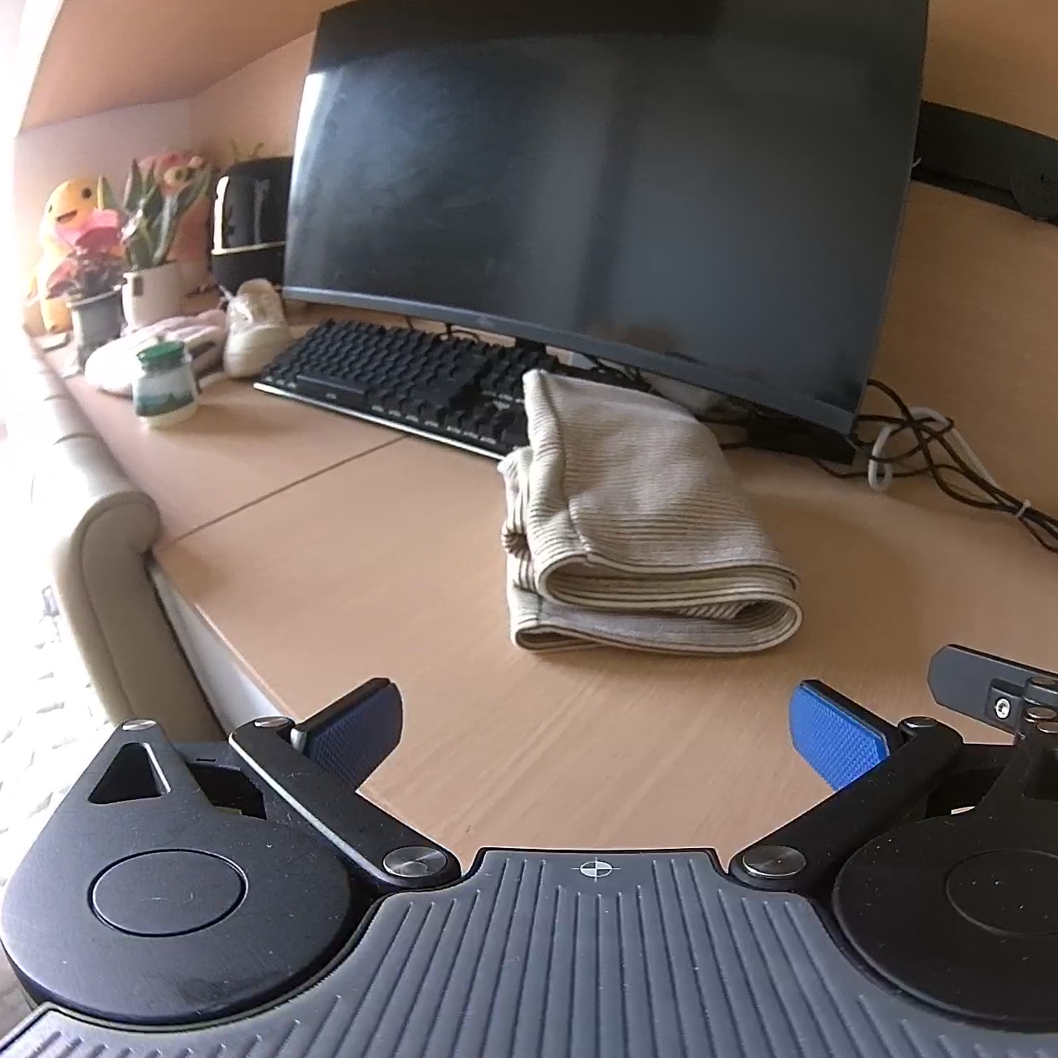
Prompt: Would the beige ribbed garment at x=642, y=522 make it through a 8 centimetres-wide passage? Write 1 for yes and 0 for no.
Response: 0

Prompt: Distance between the small jar at x=162, y=383 and the beige ribbed garment at x=642, y=522 please
Round it.
Response: Approximately 64 centimetres.

Prompt: Who's closer to the camera, the dark monitor at x=593, y=196 or the wooden desk at x=395, y=587?
Response: The wooden desk is nearer.

Prompt: Can you tell me which is farther away, the padded rail at x=93, y=538 or the small jar at x=162, y=383?
Response: I'd go with the small jar.

Prompt: Which is closer to where the photo was taken from, the beige ribbed garment at x=642, y=522 or the shoe at x=254, y=326?
Response: Pretty sure it's the beige ribbed garment.

